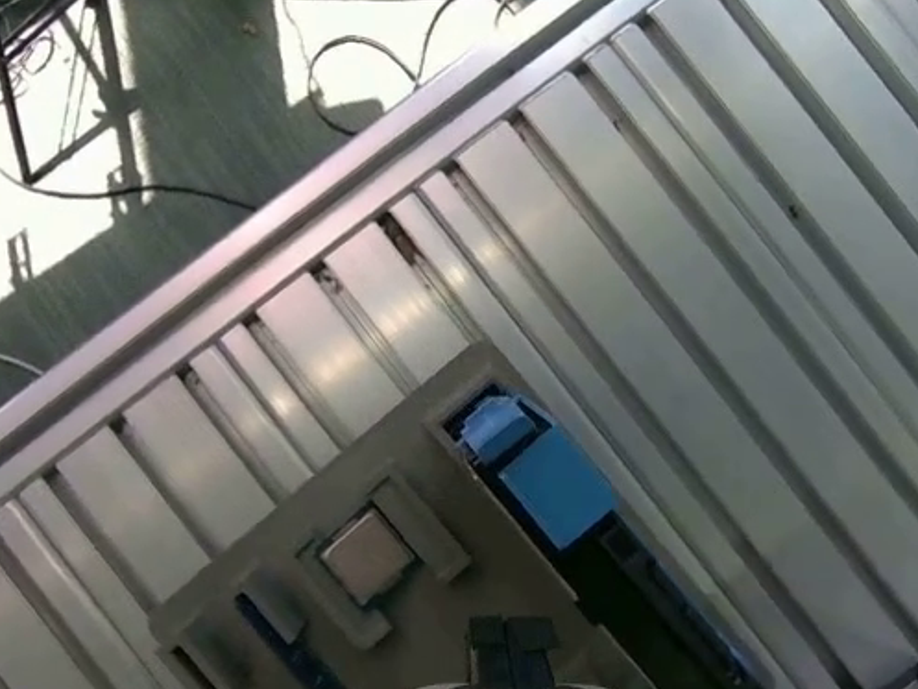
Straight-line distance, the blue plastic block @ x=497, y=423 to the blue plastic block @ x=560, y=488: 2.3 centimeters.
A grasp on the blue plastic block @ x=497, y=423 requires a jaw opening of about 1.6 centimeters.
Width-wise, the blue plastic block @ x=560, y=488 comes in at 2.6 centimeters.
